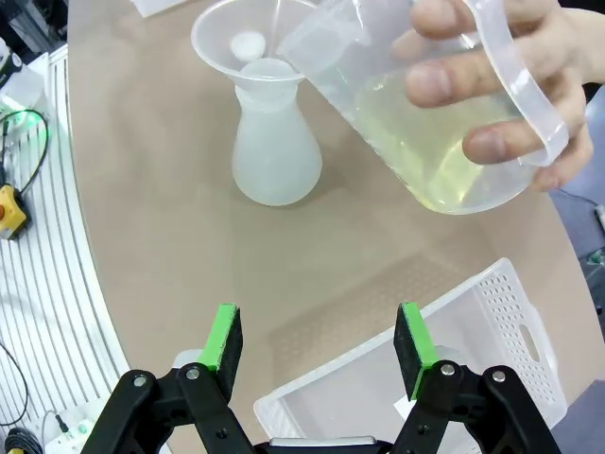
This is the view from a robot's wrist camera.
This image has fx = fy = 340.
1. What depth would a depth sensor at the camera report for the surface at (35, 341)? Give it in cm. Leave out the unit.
46.0
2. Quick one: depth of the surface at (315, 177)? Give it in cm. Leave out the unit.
37.8
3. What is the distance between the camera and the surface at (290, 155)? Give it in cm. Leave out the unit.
31.8
